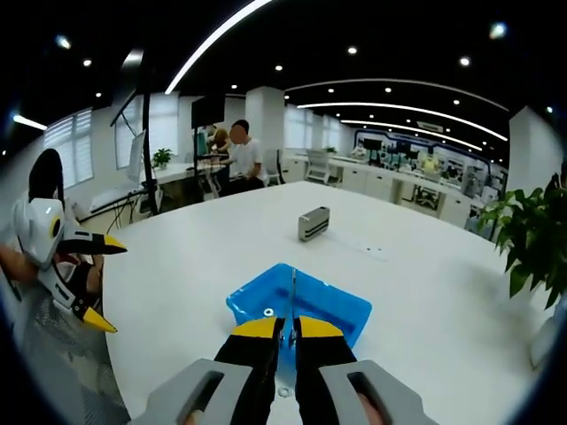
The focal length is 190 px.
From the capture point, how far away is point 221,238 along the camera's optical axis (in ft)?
1.601

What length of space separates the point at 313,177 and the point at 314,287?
310.9cm

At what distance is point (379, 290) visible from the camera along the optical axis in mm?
318

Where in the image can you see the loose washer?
(284,391)

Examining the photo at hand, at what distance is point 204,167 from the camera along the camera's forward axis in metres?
2.074

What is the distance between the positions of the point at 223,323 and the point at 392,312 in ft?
0.925

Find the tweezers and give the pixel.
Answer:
(292,297)

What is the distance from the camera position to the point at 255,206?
72.8cm

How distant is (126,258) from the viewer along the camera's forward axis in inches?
14.14

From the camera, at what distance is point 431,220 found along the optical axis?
0.680 metres

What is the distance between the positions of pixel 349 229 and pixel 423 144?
19.633ft

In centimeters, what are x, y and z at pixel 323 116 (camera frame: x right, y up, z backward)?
(131.4, 375.4, -553.0)

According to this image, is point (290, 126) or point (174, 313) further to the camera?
point (290, 126)

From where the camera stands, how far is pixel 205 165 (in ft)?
7.022

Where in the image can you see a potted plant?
(532, 238)

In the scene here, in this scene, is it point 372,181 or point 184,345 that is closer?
point 184,345

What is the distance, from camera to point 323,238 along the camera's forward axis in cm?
51.1

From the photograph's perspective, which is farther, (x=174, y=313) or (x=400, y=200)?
(x=400, y=200)

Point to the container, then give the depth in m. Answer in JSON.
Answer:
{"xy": [310, 305], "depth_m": 0.283}

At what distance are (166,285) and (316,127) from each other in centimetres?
656.9

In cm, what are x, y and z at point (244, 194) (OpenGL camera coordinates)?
(-19.9, 15.3, -88.2)
